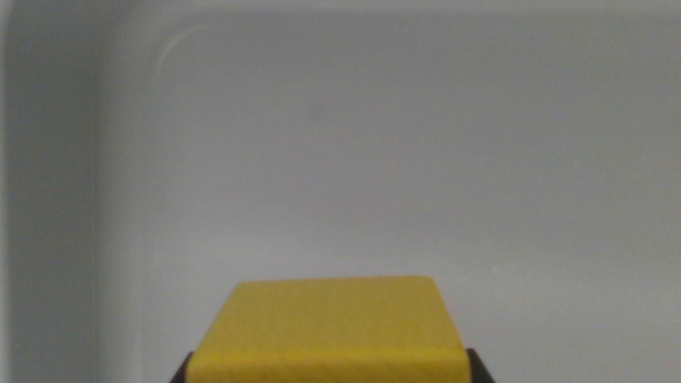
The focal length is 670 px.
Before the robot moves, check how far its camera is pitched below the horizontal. 80°
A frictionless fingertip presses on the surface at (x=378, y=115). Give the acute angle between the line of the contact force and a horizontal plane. 90°
